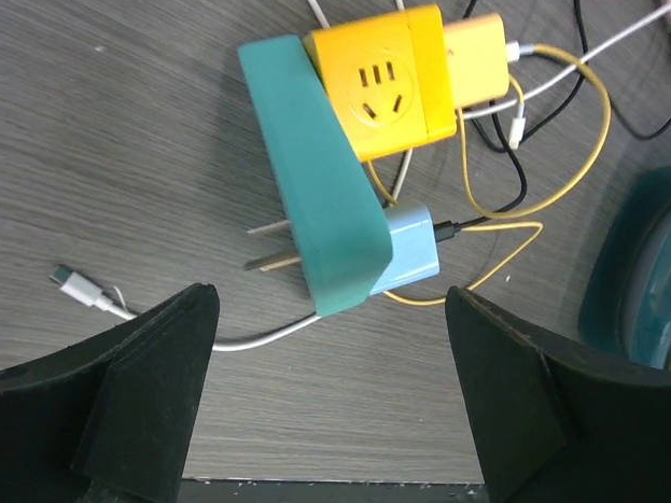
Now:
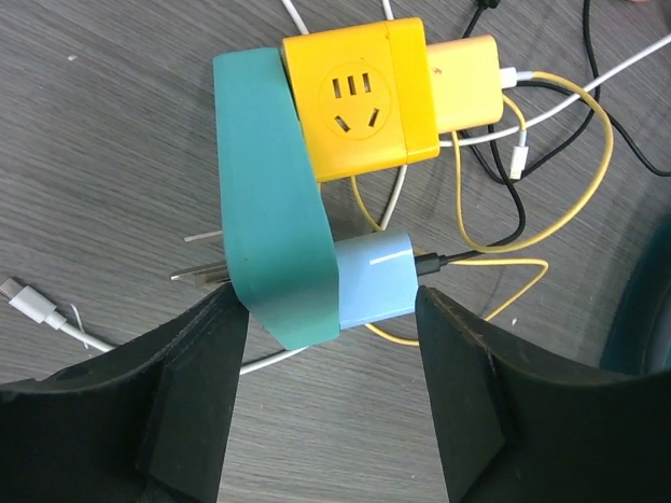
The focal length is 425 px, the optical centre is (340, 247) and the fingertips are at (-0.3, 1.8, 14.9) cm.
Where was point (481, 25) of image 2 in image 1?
out of view
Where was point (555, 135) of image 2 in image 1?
[546, 103]
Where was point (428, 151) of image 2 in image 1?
[445, 131]
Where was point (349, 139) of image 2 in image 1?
[376, 125]
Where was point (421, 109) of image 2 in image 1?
[440, 93]
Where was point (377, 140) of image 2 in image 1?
[401, 124]
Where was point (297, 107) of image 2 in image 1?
[329, 97]
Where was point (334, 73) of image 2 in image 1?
[360, 63]
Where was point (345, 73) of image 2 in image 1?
[370, 63]
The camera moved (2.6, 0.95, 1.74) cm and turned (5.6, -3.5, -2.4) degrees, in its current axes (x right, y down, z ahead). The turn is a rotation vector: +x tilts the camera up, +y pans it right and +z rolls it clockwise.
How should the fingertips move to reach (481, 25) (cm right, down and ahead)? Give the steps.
Match in image 1: out of view, so can't triangulate
Estimated depth ≈ 26.2 cm
Right of the camera ≈ 8.9 cm
Down from the camera ≈ -13.9 cm
Offset = (right, down, depth) − fingertips = (8.9, -13.9, 26.2) − (-0.3, 1.8, 14.9) = (9.2, -15.7, 11.3) cm
If I closed now, would that point be between the fingertips? no
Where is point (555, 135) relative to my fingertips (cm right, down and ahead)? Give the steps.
Match in image 1: (546, 103)
Lens distortion: small
Without the rotation = (546, 103) rotated by (-5.6, 3.5, 2.4) degrees = (578, 153)
Disparity in x = 578 − 555 = 23 px
Pixels from centre = 578 − 340 = 238 px
Depth = (focal length × move right − pixels from centre × move ahead) / disparity = (425 × 2.6 − 238 × 1.74) / 23 = (1105 − 414.12) / 23 = 690.88 / 23 = 30.0 cm
Right of the camera ≈ 15.4 cm
Down from the camera ≈ -8.1 cm
Offset = (right, down, depth) − fingertips = (15.4, -8.1, 30.0) − (-0.3, 1.8, 14.9) = (15.7, -9.9, 15.1) cm
If I closed now, would that point be between the fingertips? no
